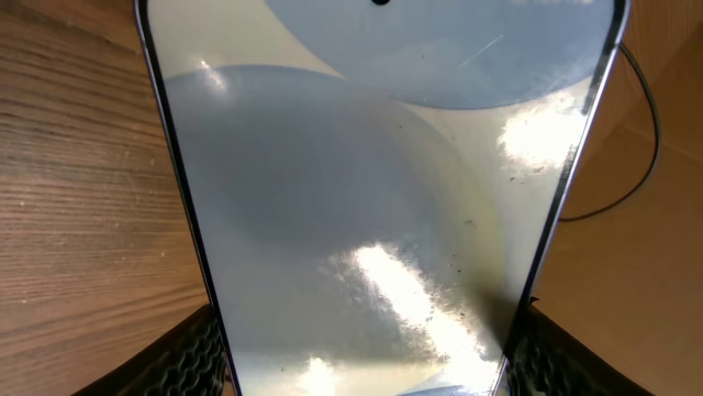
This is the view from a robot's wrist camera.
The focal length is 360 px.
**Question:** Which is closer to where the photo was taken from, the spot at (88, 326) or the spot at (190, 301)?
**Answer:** the spot at (88, 326)

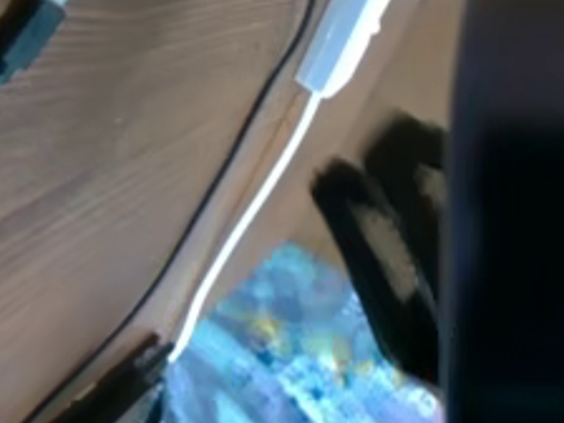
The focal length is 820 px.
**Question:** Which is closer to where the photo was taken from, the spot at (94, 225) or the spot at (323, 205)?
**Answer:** the spot at (323, 205)

